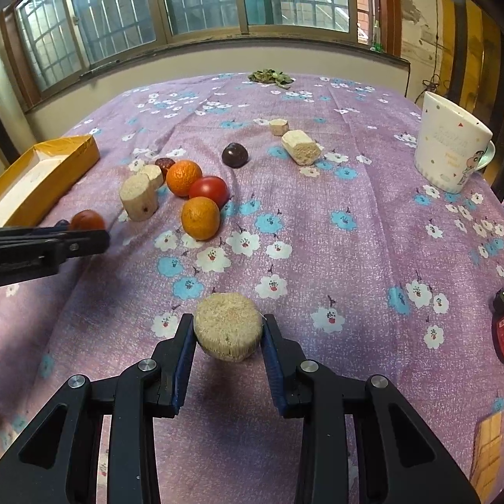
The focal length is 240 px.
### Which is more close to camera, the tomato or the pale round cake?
The pale round cake

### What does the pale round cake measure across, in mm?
31 mm

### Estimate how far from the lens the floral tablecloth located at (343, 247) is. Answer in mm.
162 mm

